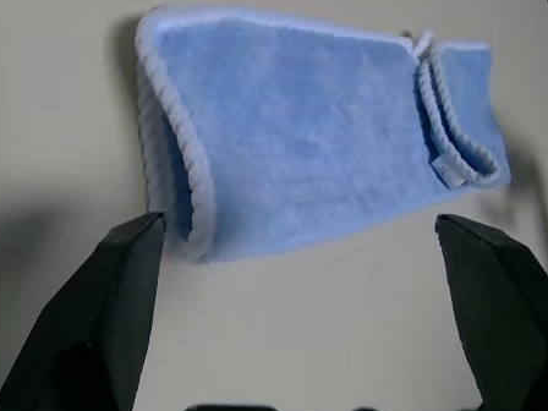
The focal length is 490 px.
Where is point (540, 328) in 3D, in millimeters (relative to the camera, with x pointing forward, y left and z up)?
(80, -43, -20)

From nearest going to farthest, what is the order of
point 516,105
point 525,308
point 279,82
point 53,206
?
1. point 525,308
2. point 53,206
3. point 279,82
4. point 516,105

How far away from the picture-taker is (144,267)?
4.09 inches

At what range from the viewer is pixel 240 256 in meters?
0.192

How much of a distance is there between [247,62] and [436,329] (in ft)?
0.763

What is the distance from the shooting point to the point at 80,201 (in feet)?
0.546

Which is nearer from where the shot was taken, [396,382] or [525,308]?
[525,308]

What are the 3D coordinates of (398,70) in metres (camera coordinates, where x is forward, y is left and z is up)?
(0.304, -0.078, 0.085)

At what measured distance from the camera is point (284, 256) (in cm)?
24.2

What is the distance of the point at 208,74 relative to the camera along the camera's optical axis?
19.6 centimetres

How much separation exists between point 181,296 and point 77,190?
60mm

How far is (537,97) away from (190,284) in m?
0.590

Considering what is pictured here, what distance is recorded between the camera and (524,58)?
1.999 feet

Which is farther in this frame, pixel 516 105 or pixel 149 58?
pixel 516 105

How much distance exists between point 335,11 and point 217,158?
0.538 feet

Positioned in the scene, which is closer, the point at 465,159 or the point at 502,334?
the point at 502,334

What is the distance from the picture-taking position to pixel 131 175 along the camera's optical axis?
0.596 ft

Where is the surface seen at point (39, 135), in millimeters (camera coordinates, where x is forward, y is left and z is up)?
(158, 79, 24)

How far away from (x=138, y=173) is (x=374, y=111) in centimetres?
15.0

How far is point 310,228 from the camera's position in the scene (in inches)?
8.56

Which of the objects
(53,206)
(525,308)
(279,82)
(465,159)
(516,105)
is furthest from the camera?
(516,105)

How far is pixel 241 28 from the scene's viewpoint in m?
0.208

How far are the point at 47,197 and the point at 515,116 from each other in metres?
0.530
